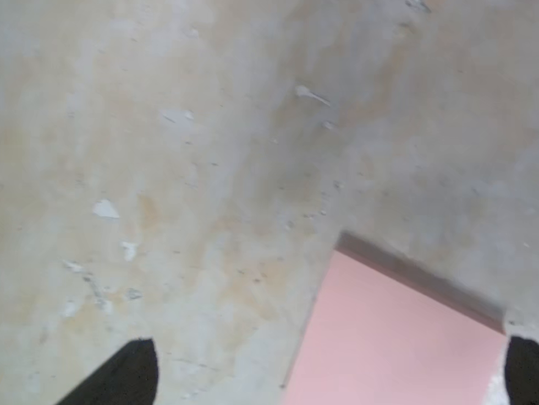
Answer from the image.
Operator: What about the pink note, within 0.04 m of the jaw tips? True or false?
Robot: False
